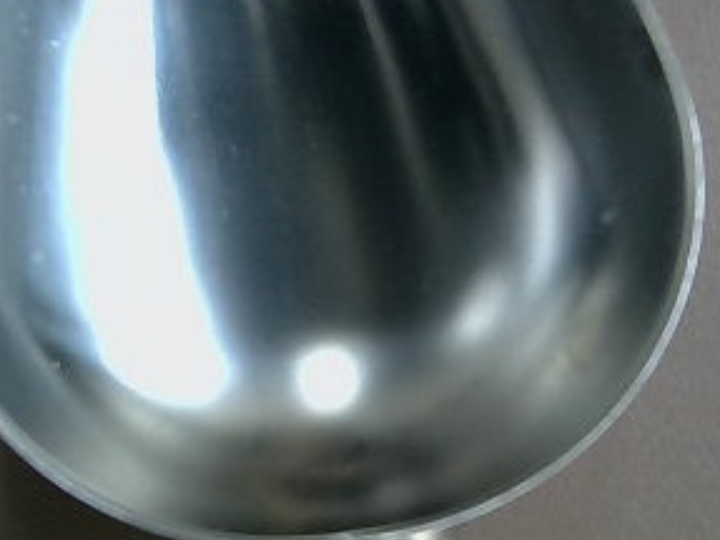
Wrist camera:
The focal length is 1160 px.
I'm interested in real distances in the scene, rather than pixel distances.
### Let me check the distance from the spot at <41, 538> to the spot at <397, 264>. Tell me briefly.
roughly 7.1cm

### How long would a straight line from the spot at <344, 305> to the spot at <16, 126> be? Tell me briefly.
Roughly 5.0cm in a straight line.

### What's the camera's distance to the spot at <397, 264>? Tell me briefly.
Depth: 16.0cm.

### How far is the spot at <104, 536> located from the spot at <41, 111>? Answer in a sentence.
They're about 6.6cm apart.

### Less than 10cm between the lens and the spot at <41, 111>? Answer yes or no.
No

### distance camera the spot at <16, 126>
Answer in a sentence.
That's 15.5cm.

### Guess how far the spot at <104, 536> is from the lens. Tell me briefly.
About 17.8cm from the camera.

